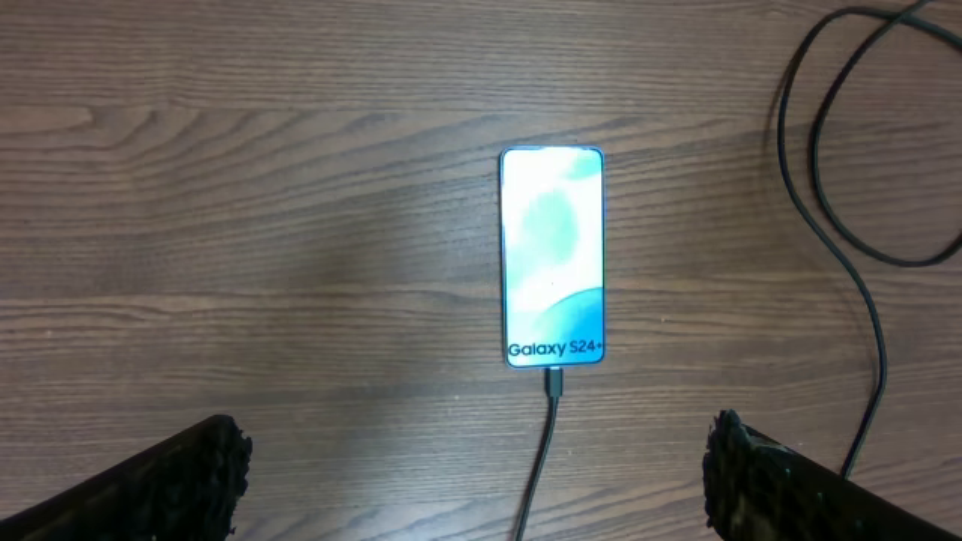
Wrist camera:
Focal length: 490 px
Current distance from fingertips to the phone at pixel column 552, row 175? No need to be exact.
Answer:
0.27 metres
